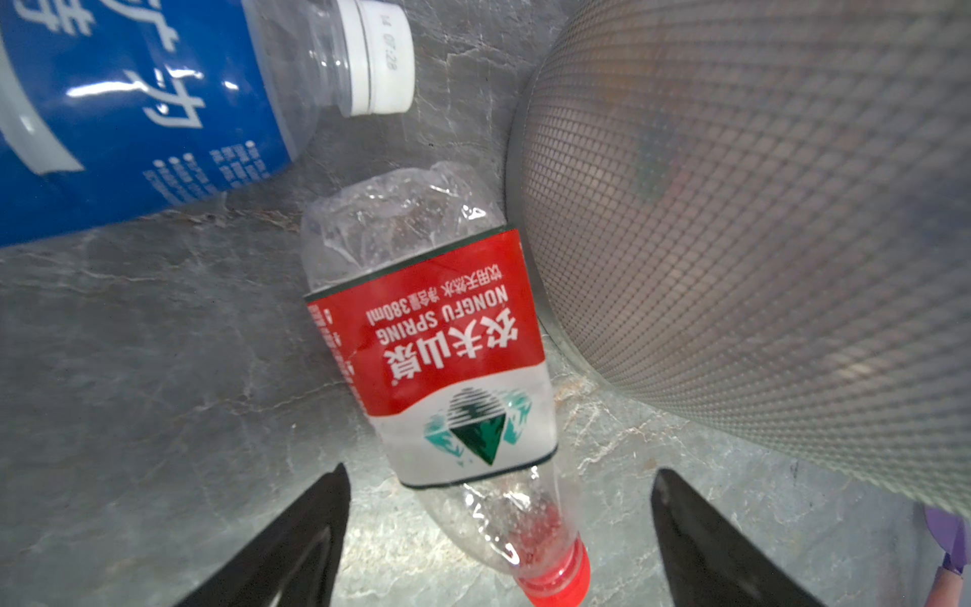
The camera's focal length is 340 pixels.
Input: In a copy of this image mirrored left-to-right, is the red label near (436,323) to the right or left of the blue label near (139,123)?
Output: Left
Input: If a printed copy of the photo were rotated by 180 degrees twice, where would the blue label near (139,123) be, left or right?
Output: Left
